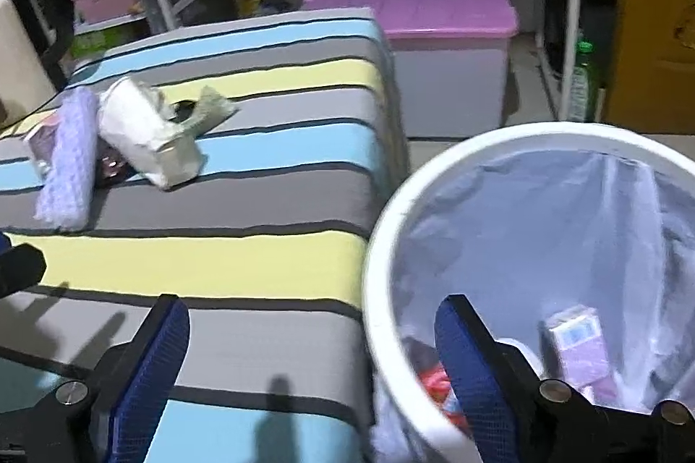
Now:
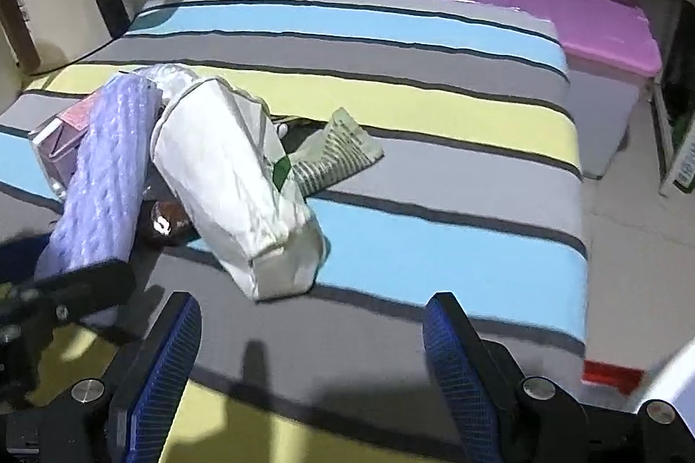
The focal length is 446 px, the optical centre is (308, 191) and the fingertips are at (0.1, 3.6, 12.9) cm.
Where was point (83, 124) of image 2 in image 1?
[56, 121]
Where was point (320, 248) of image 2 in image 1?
[201, 158]
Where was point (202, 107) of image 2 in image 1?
[123, 93]
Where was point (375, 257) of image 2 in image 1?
[234, 155]
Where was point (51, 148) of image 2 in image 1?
[37, 139]
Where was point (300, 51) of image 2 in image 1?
[187, 69]
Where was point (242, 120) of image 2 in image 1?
[148, 98]
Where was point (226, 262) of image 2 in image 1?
[147, 173]
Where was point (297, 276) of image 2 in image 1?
[185, 167]
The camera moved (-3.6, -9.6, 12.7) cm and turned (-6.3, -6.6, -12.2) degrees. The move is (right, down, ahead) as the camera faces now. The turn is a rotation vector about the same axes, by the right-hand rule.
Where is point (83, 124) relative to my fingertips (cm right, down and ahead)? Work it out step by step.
In image 1: (56, 121)
Lens distortion: too large to triangulate
Depth by eye ≈ 20.3 cm
Right of the camera ≈ -11.4 cm
Down from the camera ≈ -3.4 cm
From the fingertips = (right, down, depth) − fingertips = (-11.4, -3.4, 20.3) − (0.1, 3.6, 12.9) = (-11.5, -7.0, 7.4) cm
Between the fingers? no
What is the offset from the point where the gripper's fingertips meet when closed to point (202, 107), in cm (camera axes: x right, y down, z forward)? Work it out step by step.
In image 1: (123, 93)
Lens distortion: too large to triangulate
Depth by eye ≈ 17.9 cm
Right of the camera ≈ -4.4 cm
Down from the camera ≈ -3.5 cm
From the fingertips = (right, down, depth) − fingertips = (-4.4, -3.5, 17.9) − (0.1, 3.6, 12.9) = (-4.5, -7.1, 5.0) cm
Between the fingers? no
